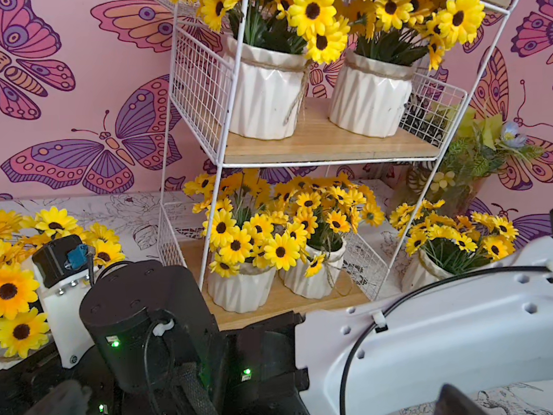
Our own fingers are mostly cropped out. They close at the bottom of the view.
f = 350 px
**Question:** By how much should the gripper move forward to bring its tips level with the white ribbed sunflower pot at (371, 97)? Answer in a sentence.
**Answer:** For the fingertips to be even with the white ribbed sunflower pot at (371, 97), the arm must advance 35.7 centimetres.

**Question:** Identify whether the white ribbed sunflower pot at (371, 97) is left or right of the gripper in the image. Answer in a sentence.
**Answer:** To center on the white ribbed sunflower pot at (371, 97), the arm must translate right.

